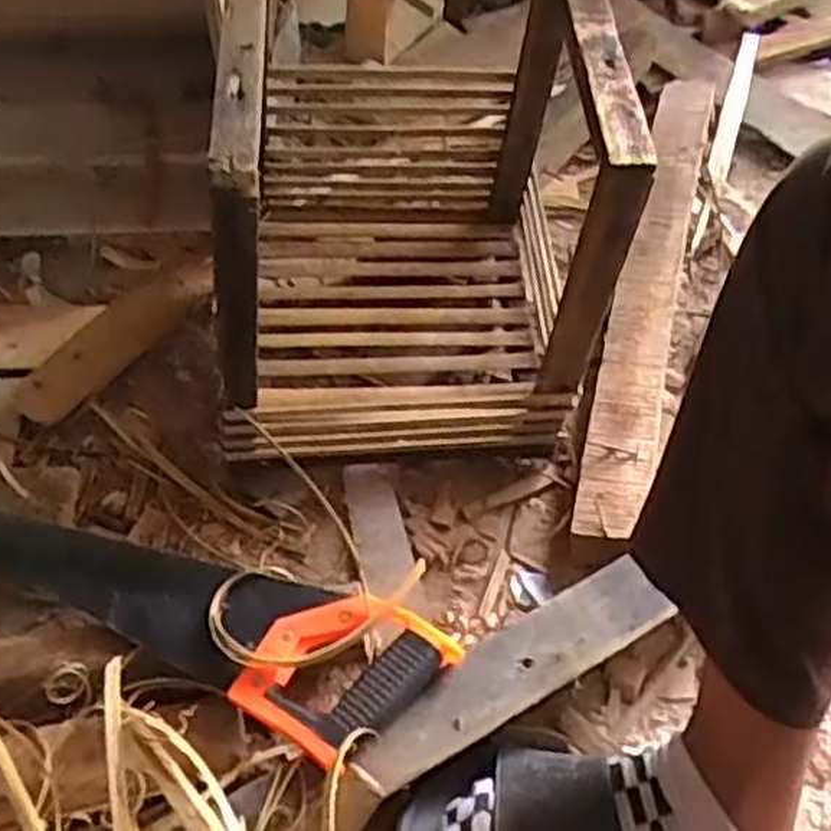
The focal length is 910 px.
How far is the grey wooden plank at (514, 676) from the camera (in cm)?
66.1
